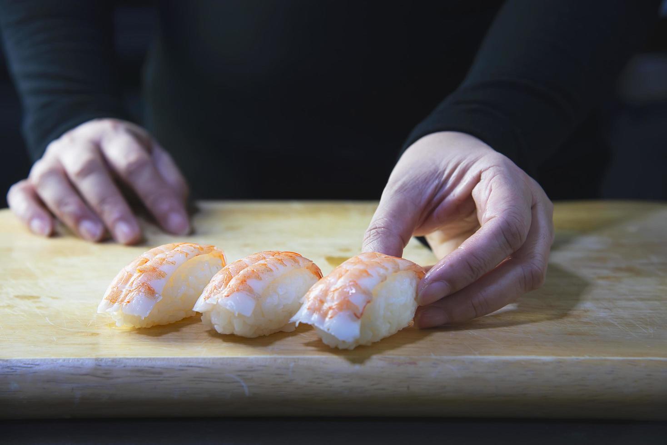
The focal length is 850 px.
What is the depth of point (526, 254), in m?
0.406
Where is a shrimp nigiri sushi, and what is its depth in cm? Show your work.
Location: (362, 300)
Edge pixels: (296, 323), (423, 272)
Size in the image = √((423 - 296)² + (323 - 272)²) = 137 px
Real size ≈ 5.9 cm
Depth = focal length · real size / size in the image = 850 · 5.9 / 137 = 36.6 cm
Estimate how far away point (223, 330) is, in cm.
37.4
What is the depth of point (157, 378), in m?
0.350
